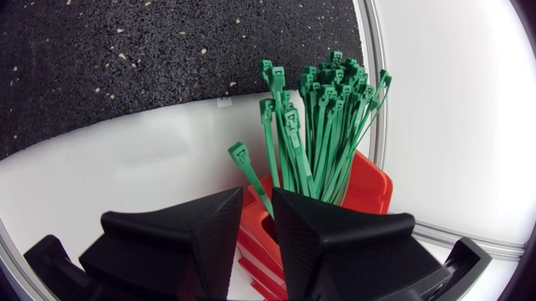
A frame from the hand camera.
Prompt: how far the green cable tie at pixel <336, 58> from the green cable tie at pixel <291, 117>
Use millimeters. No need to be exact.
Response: 68

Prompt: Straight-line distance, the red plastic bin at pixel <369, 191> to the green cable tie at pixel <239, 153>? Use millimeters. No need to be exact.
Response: 166

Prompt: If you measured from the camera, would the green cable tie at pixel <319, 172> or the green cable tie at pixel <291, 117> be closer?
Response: green cable tie at pixel <291, 117>

